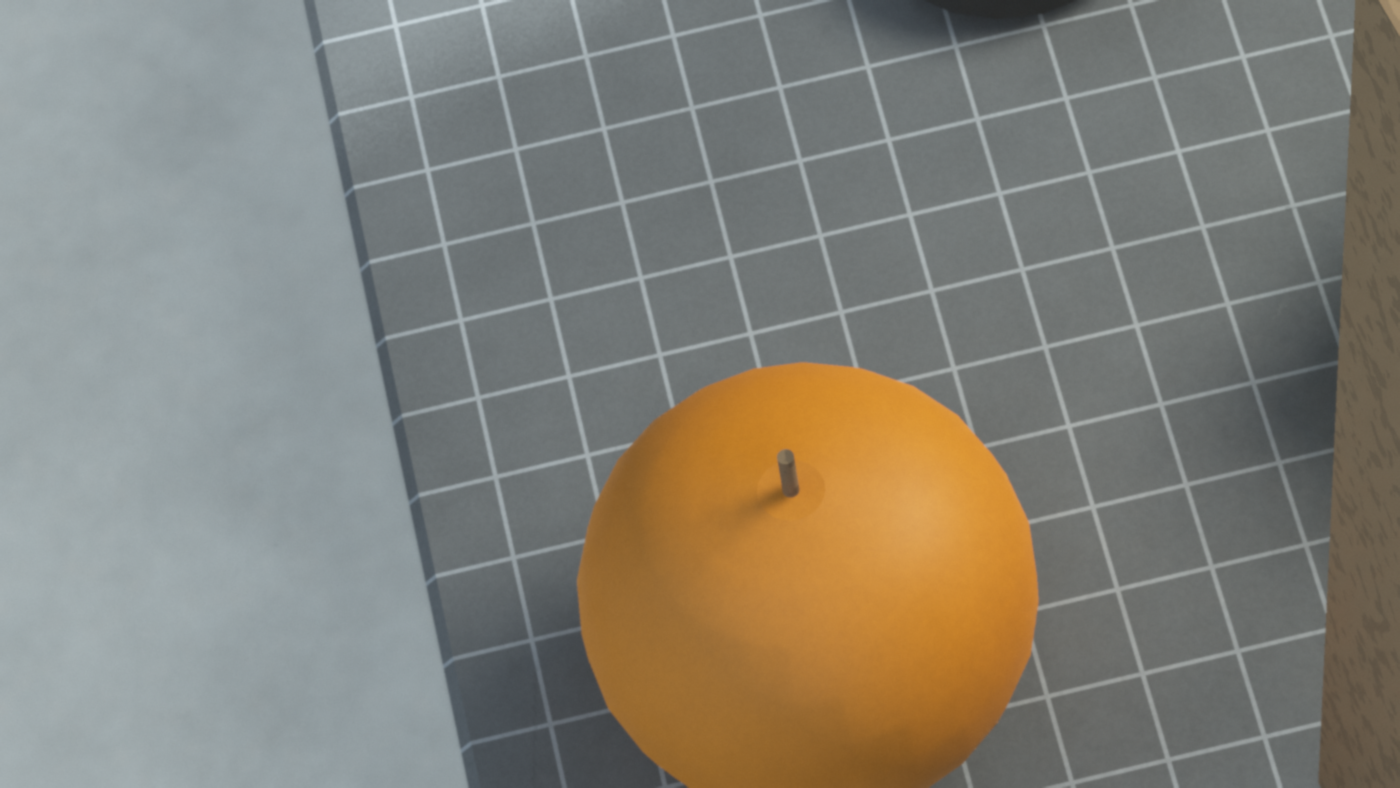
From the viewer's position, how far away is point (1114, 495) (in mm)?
743

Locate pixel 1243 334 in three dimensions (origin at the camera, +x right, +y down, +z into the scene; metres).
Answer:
(0.089, -0.010, 0.755)

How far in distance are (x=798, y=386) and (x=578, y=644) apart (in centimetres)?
7.3

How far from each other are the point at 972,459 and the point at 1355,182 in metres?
0.140

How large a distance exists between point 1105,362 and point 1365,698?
0.112 m

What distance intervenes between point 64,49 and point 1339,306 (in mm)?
1046

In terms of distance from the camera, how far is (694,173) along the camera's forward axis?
781mm

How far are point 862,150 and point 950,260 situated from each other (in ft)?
0.088

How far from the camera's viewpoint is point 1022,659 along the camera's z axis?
2.277ft

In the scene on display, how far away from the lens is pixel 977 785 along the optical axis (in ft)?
2.361

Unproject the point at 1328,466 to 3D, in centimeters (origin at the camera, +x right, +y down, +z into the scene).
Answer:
(10.1, 1.2, 74.1)

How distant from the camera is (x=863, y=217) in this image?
77.3 centimetres

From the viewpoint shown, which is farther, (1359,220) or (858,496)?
(858,496)

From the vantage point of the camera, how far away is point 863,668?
671mm

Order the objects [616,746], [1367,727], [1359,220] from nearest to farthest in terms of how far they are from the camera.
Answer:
1. [1359,220]
2. [1367,727]
3. [616,746]

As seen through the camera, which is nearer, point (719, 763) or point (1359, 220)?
point (1359, 220)

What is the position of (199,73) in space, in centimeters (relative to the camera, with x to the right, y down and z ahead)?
(-18.8, -12.0, 172.5)

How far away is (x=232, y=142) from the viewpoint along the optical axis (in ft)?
5.605

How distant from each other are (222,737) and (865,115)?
2.762 feet

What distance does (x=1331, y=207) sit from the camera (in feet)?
2.512

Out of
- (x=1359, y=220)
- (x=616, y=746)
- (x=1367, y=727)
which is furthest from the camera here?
(x=616, y=746)

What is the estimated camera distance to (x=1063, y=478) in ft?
2.444
